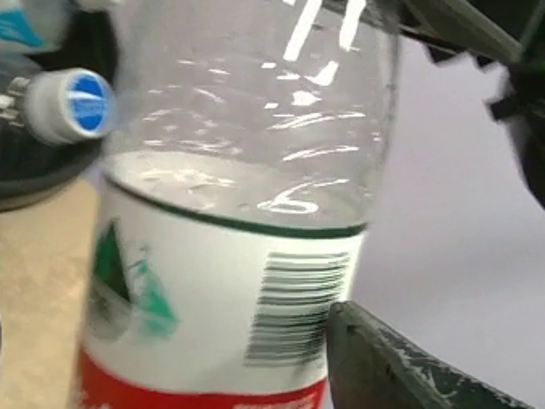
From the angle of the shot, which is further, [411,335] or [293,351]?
[411,335]

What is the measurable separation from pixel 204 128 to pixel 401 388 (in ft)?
0.213

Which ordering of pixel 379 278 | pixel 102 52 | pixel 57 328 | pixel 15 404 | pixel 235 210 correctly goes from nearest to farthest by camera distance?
pixel 235 210 < pixel 102 52 < pixel 15 404 < pixel 57 328 < pixel 379 278

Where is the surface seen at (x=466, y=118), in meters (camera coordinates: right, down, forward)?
(0.176, -0.079, 0.663)

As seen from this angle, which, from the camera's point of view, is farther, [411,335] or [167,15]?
[411,335]

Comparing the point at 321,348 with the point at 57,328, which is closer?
the point at 321,348

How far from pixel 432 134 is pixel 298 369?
55.9cm

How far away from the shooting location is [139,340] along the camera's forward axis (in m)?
0.141

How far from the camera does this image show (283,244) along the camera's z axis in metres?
0.138

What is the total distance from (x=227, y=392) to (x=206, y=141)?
2.01 inches

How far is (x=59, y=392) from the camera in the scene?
0.561 meters

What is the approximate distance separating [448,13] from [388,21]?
1.5cm

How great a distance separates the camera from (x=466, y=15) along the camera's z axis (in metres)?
0.162

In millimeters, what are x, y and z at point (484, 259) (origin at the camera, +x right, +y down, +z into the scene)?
(210, 55, 729)

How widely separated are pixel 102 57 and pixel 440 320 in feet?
1.750

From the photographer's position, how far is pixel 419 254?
2.429ft

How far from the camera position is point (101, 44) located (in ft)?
1.165

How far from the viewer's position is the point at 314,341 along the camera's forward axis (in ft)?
0.490

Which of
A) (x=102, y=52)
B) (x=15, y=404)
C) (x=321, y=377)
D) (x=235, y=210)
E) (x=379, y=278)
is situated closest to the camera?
(x=235, y=210)

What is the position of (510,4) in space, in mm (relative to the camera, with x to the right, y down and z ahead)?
(57, -49, 177)

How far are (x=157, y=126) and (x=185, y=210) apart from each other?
19mm

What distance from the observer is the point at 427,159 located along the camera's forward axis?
0.691m

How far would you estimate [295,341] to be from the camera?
0.475ft
